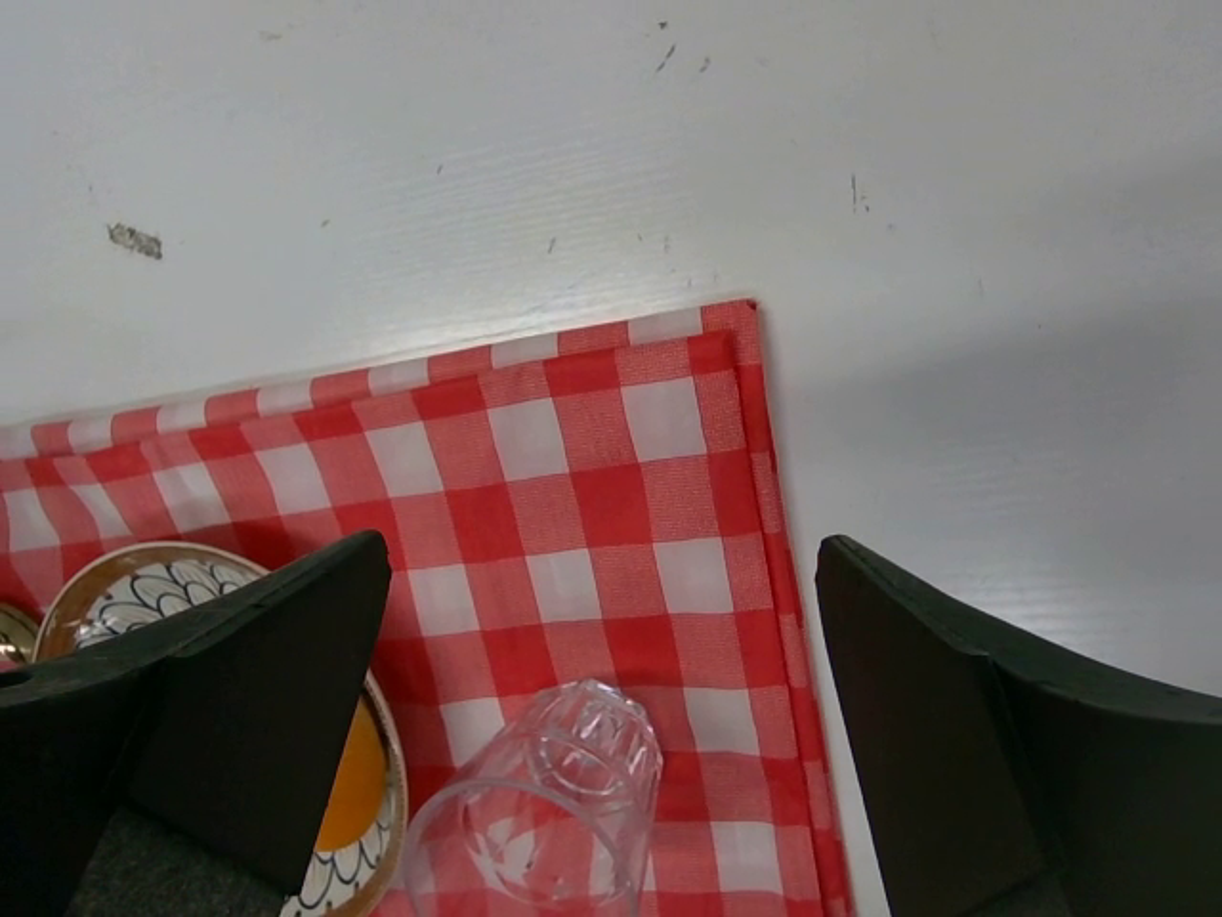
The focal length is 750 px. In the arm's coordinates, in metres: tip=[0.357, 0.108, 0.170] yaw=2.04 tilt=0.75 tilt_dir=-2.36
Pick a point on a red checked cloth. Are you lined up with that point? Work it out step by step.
Red checked cloth: pixel (569, 495)
Going straight down, the gripper lands at: (717, 445)
Offset right in the picture ≈ -0.060 m
Offset up in the picture ≈ -0.023 m
Picture right, in the arm's axes = (cos(yaw), sin(yaw)) = (cos(2.04), sin(2.04)) = (-0.452, 0.892)
Picture up, in the arm's axes = (-sin(yaw), cos(yaw)) = (-0.892, -0.452)
Move = offset right * picture right + offset up * picture up = -0.060 * (-0.452, 0.892) + (-0.023) * (-0.892, -0.452) = (0.048, -0.043) m
Target = tip + move = (0.357, 0.108) + (0.048, -0.043) = (0.405, 0.065) m
Length of the move = sqrt(0.048^2 + (-0.043)^2) = 0.064 m
Lined up (within 0.02 m)? 0.064 >= 0.02, so no
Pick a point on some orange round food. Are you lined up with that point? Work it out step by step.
Orange round food: pixel (358, 788)
Going straight down, the gripper lands at: (717, 445)
Offset right in the picture ≈ -0.145 m
Offset up in the picture ≈ -0.149 m
Picture right, in the arm's axes = (cos(yaw), sin(yaw)) = (cos(2.04), sin(2.04)) = (-0.452, 0.892)
Picture up, in the arm's axes = (-sin(yaw), cos(yaw)) = (-0.892, -0.452)
Move = offset right * picture right + offset up * picture up = -0.145 * (-0.452, 0.892) + (-0.149) * (-0.892, -0.452) = (0.198, -0.062) m
Target = tip + move = (0.357, 0.108) + (0.198, -0.062) = (0.555, 0.046) m
Length of the move = sqrt(0.198^2 + (-0.062)^2) = 0.207 m
Lined up (within 0.02 m)? 0.207 >= 0.02, so no
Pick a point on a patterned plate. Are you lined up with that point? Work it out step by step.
Patterned plate: pixel (142, 583)
Going straight down, the gripper lands at: (717, 445)
Offset right in the picture ≈ -0.270 m
Offset up in the picture ≈ -0.076 m
Picture right, in the arm's axes = (cos(yaw), sin(yaw)) = (cos(2.04), sin(2.04)) = (-0.452, 0.892)
Picture up, in the arm's axes = (-sin(yaw), cos(yaw)) = (-0.892, -0.452)
Move = offset right * picture right + offset up * picture up = -0.270 * (-0.452, 0.892) + (-0.076) * (-0.892, -0.452) = (0.190, -0.206) m
Target = tip + move = (0.357, 0.108) + (0.190, -0.206) = (0.547, -0.098) m
Length of the move = sqrt(0.190^2 + (-0.206)^2) = 0.280 m
Lined up (within 0.02 m)? 0.280 >= 0.02, so no
